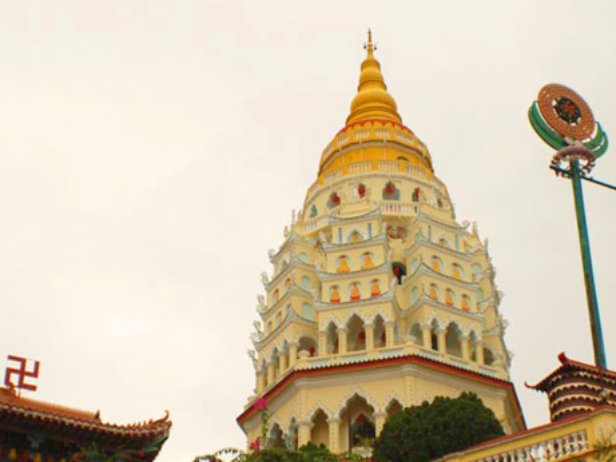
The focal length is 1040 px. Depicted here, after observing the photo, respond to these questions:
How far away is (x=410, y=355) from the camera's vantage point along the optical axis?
42968mm

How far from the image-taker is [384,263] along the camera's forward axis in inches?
1886

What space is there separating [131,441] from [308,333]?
2027cm

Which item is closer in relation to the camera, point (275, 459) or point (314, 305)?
point (275, 459)

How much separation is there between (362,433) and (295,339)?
20.4 feet

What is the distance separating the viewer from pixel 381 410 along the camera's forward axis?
4206cm

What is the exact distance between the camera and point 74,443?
28.2 m

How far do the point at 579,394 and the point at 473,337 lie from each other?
63.1 ft

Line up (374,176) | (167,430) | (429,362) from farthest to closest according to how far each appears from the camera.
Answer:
(374,176) → (429,362) → (167,430)

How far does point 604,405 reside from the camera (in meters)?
25.5

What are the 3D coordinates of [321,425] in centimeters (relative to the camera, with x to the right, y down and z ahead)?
(57, 823, 4418)

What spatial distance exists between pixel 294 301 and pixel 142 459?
2023 cm

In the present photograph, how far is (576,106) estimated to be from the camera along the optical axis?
3863cm

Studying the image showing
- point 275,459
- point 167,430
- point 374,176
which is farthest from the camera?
point 374,176

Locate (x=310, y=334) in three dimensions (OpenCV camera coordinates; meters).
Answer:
(0.12, 4.78, 48.15)

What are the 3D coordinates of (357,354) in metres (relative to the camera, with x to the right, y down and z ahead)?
(2.10, 5.25, 44.31)

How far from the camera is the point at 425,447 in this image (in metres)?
29.7

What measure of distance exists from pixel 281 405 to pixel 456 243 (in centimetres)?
1223

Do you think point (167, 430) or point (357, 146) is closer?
point (167, 430)

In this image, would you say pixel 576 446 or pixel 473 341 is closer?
pixel 576 446

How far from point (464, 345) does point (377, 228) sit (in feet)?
23.5

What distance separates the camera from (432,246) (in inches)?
1940

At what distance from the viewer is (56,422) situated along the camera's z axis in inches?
1086
